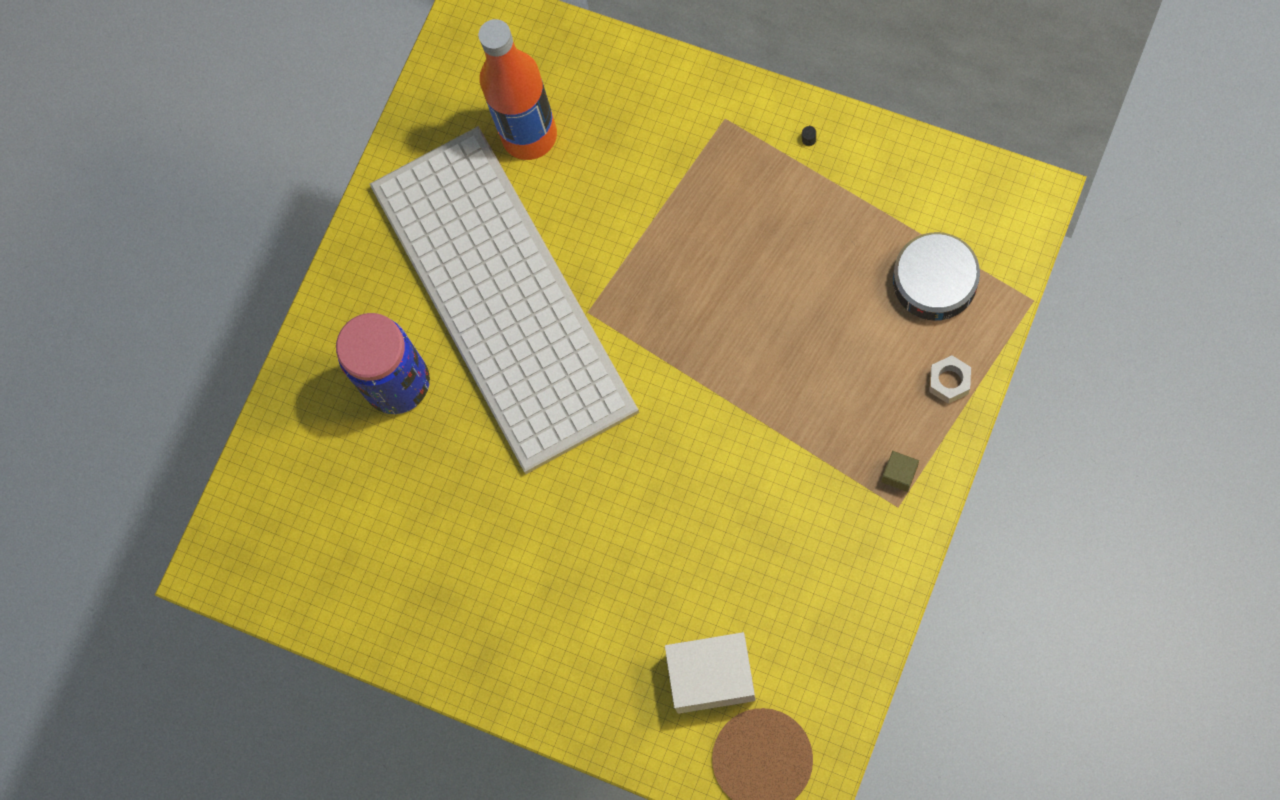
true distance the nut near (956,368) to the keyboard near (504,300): 0.46 m.
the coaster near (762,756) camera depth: 1.79 m.
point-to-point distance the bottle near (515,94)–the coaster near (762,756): 0.68 m.
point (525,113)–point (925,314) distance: 0.45 m.
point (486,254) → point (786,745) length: 0.58 m.
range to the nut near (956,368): 1.87 m.
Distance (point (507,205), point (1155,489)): 1.15 m.
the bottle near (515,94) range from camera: 1.84 m.
